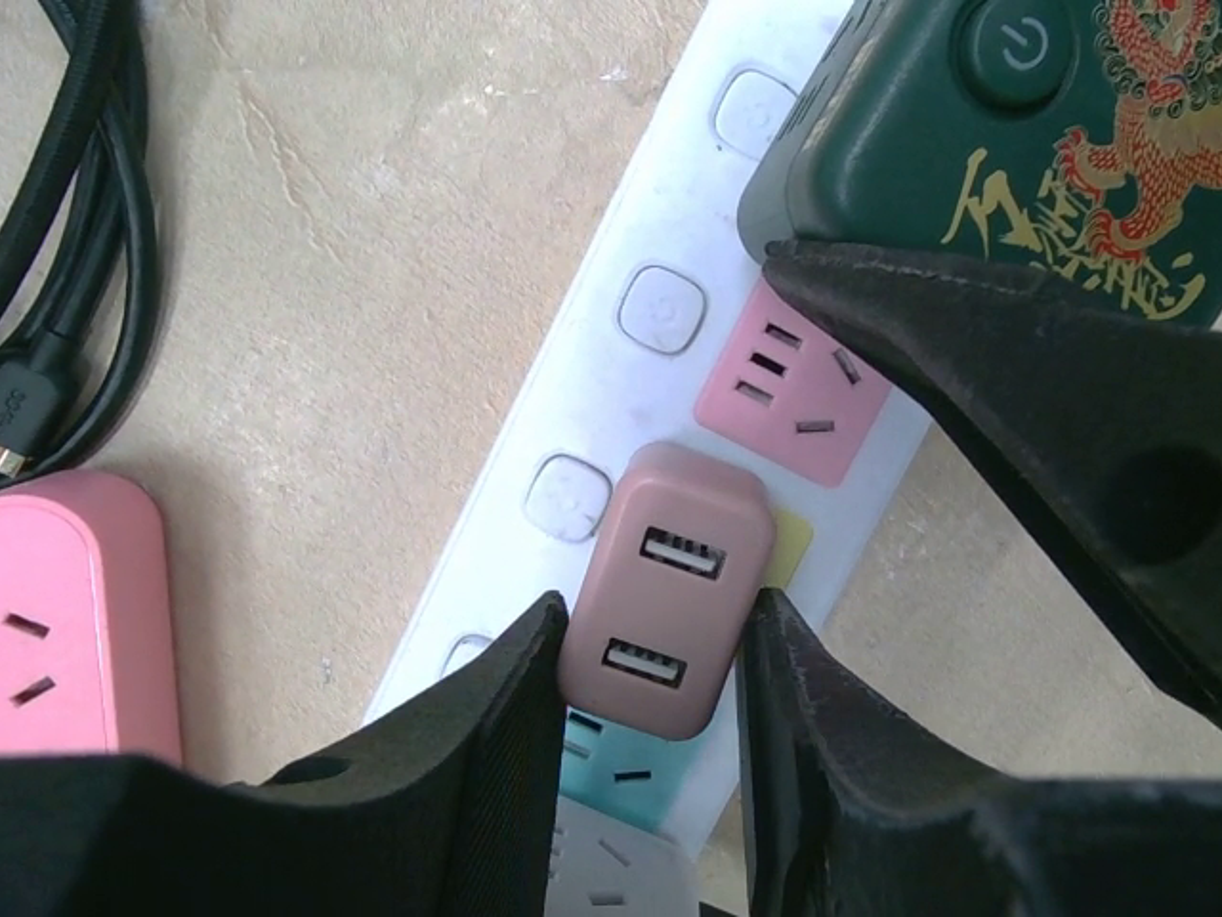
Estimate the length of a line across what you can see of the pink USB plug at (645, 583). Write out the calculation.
Physical size: about 2.5 cm
Edge pixels: (590, 564), (745, 617)
Size in the image = sqrt((745 - 590)^2 + (617 - 564)^2) = 164 px
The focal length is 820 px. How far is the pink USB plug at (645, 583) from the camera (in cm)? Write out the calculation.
Depth = focal length * physical size / size in the image = 820 * 2.5 / 164 = 12.5 cm
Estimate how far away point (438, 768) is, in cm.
7.4
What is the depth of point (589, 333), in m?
0.154
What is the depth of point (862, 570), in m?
0.201
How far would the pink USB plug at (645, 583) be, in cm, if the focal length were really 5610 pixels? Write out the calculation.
Depth = focal length * physical size / size in the image = 5610 * 2.5 / 164 = 85.5 cm
